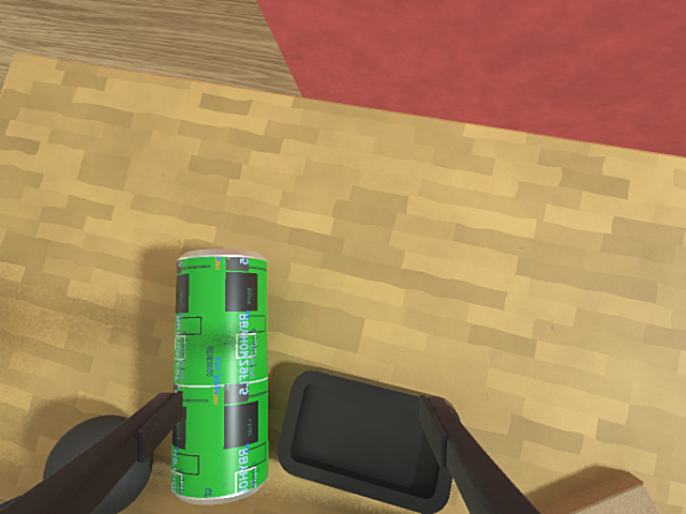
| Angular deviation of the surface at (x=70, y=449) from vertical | 54° |
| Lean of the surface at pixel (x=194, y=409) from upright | 82° |
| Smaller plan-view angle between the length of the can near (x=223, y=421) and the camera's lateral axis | 88° |
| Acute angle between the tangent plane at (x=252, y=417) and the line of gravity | 28° |
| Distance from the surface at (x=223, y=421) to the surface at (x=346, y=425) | 74 millimetres |
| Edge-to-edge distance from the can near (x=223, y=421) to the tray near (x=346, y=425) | 5 millimetres |
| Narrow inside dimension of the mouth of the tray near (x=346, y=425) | 45 millimetres |
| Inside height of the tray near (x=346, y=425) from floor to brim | 11 millimetres |
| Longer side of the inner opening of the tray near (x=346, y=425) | 84 millimetres |
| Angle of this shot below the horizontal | 78° |
